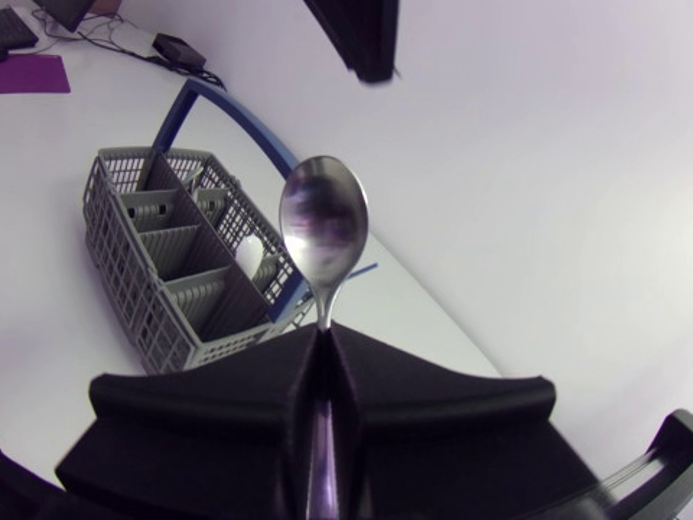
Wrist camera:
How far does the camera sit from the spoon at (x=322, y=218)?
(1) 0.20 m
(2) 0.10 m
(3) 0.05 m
(2) 0.10 m
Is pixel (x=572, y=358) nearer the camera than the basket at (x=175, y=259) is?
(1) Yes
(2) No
(2) No
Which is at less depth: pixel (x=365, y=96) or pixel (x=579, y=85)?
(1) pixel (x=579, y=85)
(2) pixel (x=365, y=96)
(1) pixel (x=579, y=85)
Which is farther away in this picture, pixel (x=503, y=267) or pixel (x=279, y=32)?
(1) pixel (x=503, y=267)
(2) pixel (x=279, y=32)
(2) pixel (x=279, y=32)
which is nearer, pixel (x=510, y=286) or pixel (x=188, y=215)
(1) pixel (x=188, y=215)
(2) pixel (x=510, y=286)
(1) pixel (x=188, y=215)
